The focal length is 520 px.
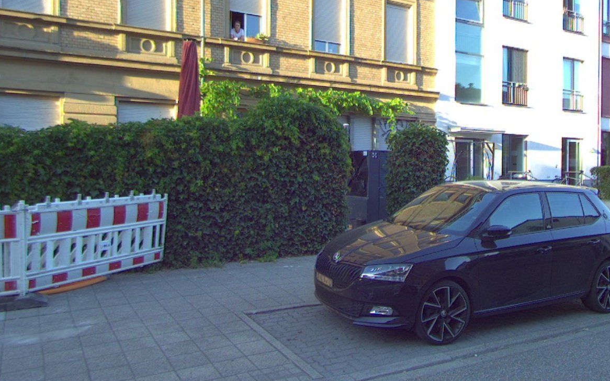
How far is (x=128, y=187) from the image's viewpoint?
7.33 m

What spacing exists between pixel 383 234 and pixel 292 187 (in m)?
3.94

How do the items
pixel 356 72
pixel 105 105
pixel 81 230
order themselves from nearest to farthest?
1. pixel 81 230
2. pixel 105 105
3. pixel 356 72

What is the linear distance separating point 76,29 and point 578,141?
2120cm

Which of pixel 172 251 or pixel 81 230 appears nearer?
pixel 81 230

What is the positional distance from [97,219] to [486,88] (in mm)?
17282

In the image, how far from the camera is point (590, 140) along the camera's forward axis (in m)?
23.5

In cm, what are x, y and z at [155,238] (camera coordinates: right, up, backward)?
(-222, -67, -790)

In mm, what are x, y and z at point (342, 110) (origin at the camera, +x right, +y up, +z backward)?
(1296, 2641, -17559)

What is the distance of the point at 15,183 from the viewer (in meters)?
7.12

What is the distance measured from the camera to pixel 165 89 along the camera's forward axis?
14775 millimetres

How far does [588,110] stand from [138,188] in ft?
73.8

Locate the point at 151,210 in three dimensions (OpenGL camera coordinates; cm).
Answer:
(-222, -28, -772)

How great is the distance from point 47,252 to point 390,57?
14.5 metres

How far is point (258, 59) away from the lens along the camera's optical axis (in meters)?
16.0

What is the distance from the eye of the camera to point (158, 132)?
25.7 feet

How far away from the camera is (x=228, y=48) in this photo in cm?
1558

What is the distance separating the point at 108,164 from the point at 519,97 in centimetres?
1870

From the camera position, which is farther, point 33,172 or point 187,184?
point 187,184

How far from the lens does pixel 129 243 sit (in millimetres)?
7566

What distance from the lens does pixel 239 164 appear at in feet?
27.7

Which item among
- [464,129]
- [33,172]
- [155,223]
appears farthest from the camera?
[464,129]
